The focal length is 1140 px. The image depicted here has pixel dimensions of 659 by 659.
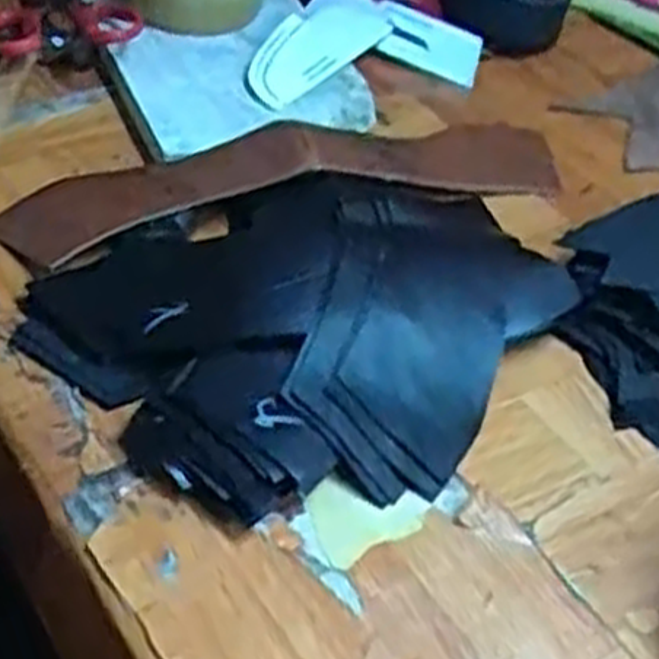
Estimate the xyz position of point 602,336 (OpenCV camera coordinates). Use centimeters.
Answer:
(13.1, 0.3, 56.8)

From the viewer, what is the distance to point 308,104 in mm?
702

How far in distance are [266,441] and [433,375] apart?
9.3 cm

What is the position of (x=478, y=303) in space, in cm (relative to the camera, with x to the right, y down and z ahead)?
(7.3, -1.3, 57.6)

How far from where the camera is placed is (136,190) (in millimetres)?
606

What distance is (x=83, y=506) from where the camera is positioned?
46.9 cm

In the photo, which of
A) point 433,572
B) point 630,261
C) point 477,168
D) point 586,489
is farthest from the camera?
point 477,168

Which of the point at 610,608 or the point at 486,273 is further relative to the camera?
the point at 486,273

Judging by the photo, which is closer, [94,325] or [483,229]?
[94,325]

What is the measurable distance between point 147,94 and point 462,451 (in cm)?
30.8

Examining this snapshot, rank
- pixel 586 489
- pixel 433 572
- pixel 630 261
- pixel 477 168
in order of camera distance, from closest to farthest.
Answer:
pixel 433 572, pixel 586 489, pixel 630 261, pixel 477 168

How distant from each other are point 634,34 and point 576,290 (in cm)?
32.7

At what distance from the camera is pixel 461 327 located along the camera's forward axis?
0.561 metres

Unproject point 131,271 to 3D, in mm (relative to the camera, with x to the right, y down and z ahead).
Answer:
(-97, -28, 554)

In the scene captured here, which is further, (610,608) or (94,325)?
(94,325)

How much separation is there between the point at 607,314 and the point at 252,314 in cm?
17.6

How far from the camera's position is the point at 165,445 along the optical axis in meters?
0.485

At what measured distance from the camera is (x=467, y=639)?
0.444 metres

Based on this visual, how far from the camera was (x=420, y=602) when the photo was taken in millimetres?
454

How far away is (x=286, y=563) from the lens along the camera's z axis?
46.2 centimetres

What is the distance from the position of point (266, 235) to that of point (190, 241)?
1.57 inches

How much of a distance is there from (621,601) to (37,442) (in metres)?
0.249

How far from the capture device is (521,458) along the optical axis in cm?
51.9
